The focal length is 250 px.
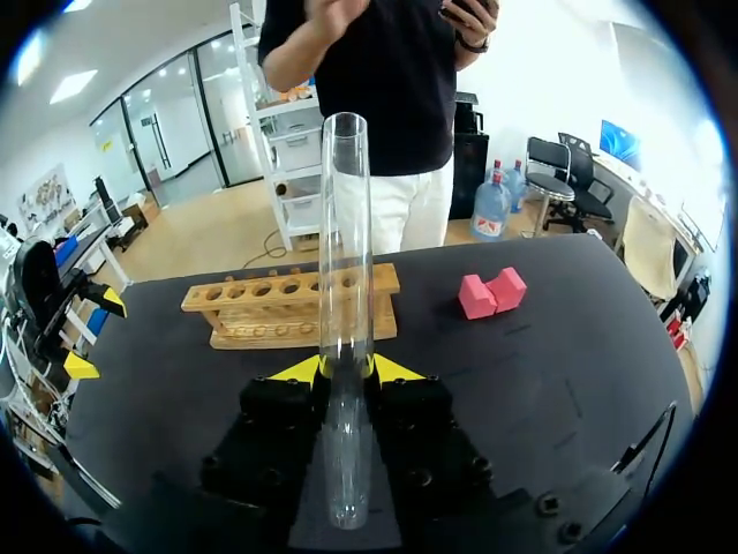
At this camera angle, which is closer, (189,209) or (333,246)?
(333,246)

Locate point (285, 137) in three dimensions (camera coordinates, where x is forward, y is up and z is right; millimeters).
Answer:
(1188, 731, -382)

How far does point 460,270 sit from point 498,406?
0.691ft

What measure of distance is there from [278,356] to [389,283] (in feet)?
0.524

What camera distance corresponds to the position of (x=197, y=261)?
5.949 ft

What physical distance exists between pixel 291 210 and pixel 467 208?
132.7 cm

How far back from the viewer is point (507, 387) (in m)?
0.204

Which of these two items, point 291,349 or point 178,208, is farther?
point 178,208

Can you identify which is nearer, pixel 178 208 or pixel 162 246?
pixel 162 246

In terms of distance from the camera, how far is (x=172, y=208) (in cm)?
296.5

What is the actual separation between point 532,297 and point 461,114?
167.7 centimetres

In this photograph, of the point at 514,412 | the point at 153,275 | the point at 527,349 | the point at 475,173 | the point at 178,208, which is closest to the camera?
the point at 514,412

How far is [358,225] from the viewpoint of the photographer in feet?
0.339

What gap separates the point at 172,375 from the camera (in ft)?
0.795

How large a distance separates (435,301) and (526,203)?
2436 millimetres

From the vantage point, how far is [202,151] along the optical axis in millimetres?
2976

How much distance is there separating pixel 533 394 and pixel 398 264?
0.876ft

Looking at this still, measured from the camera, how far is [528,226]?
1678 millimetres

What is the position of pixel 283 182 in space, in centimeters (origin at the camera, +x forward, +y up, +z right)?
(139.7, 52.7, -43.5)

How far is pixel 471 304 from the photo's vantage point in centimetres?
27.1

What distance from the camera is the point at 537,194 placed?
198.3cm

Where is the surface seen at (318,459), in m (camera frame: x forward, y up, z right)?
(0.171, -0.176, -0.032)

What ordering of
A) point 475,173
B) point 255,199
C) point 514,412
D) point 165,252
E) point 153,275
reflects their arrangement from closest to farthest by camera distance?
1. point 514,412
2. point 475,173
3. point 153,275
4. point 165,252
5. point 255,199
